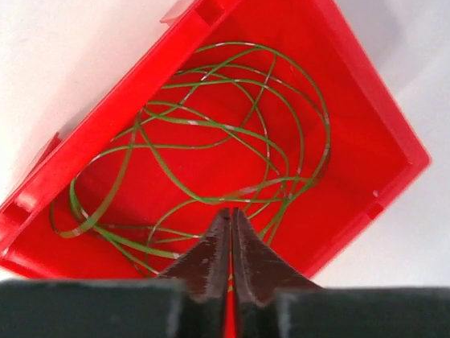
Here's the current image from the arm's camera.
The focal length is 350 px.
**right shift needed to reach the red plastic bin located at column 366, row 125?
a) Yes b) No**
a

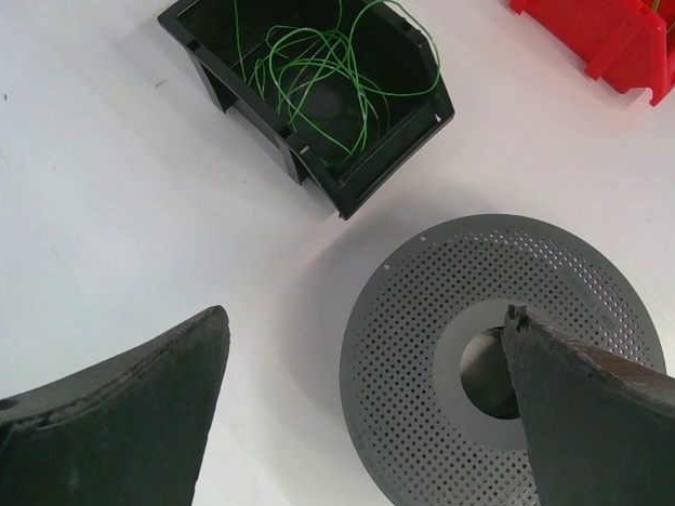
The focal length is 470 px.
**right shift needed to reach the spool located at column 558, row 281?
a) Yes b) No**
a

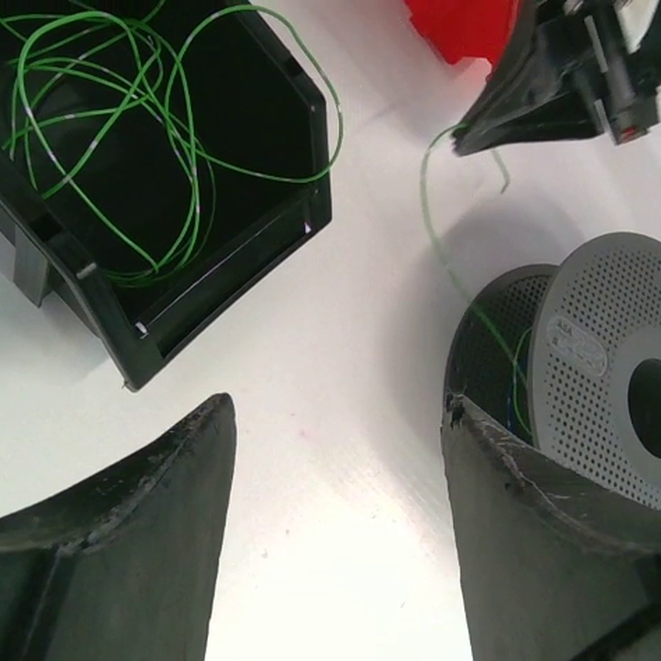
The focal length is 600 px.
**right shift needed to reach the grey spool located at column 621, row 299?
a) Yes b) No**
a

